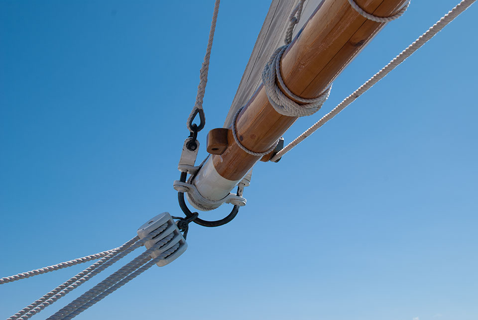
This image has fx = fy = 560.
true distance the metal bracket at (203, 200) to the spot at (170, 248): 0.7 ft
measured depth of the spot at (335, 21): 3.8 ft
distance the spot at (335, 21) to the spot at (199, 191): 2.5 ft
